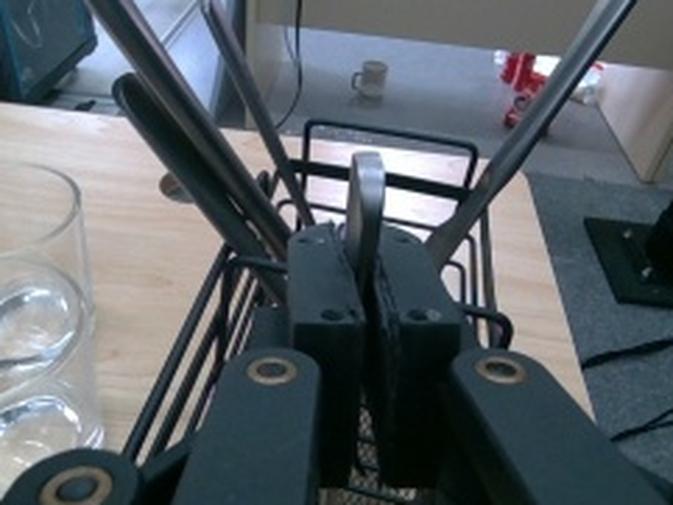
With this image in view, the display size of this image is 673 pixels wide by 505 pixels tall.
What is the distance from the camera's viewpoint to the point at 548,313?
14.60 inches

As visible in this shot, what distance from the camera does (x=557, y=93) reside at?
206mm

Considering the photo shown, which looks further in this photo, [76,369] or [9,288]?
[9,288]

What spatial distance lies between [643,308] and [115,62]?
70.08 inches

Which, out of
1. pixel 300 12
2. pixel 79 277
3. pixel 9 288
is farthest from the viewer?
pixel 300 12

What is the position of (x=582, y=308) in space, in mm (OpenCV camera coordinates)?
(534, 121, 1362)

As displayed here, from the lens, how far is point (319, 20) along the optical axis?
1560mm

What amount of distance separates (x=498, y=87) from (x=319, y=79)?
645 millimetres

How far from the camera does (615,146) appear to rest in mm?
1945

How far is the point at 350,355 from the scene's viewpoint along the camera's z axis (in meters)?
0.081

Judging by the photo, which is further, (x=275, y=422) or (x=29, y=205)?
(x=29, y=205)

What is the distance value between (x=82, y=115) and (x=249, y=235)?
0.406 meters

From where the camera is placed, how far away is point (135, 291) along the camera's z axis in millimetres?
351

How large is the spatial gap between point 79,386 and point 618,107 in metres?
2.113

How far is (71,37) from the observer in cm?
186.0

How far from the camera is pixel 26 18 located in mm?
1598

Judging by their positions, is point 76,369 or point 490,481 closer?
point 490,481

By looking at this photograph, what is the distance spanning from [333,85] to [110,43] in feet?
2.752

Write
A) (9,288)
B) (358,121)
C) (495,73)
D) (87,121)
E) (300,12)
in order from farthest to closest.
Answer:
(495,73)
(358,121)
(300,12)
(87,121)
(9,288)

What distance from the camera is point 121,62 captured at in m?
2.059

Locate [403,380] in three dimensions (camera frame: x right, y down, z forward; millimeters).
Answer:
(8, 16, 79)

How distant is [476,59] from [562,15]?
865 mm

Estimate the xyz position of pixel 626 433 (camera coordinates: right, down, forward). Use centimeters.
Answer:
(52.0, 32.6, 112.8)
